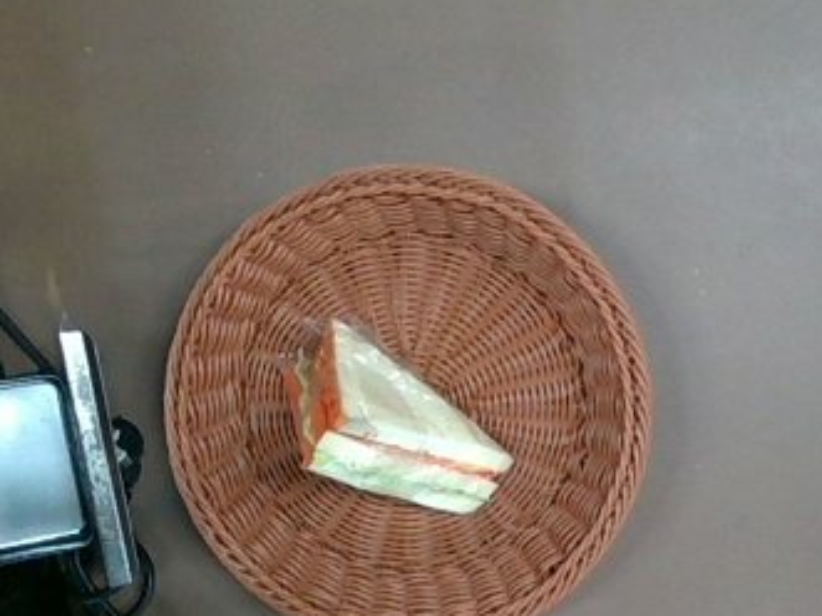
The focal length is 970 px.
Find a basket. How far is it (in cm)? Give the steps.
Pixel: (542, 274)
Endpoints: (165, 408), (651, 408)
Size in the image = 651 - 165 = 486 px
Physical size ~ 29.2 cm
Distance = focal length * physical size / size in the image = 970 * 29.2 / 486 = 58.3 cm
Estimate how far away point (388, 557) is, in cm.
63.6
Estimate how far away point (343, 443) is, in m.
0.508
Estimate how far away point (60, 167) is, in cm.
60.8
